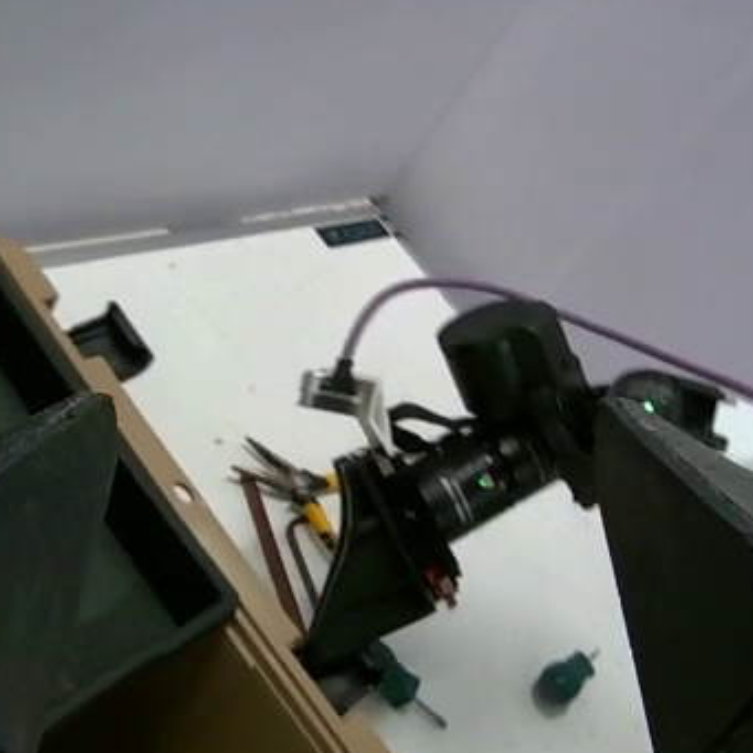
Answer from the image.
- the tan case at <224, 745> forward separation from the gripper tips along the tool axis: 0.04 m
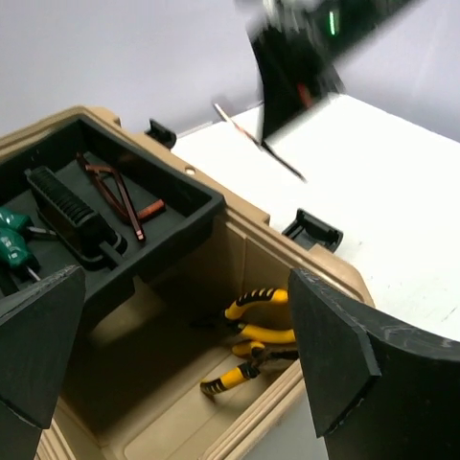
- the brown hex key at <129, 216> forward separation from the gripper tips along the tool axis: 0.18 m
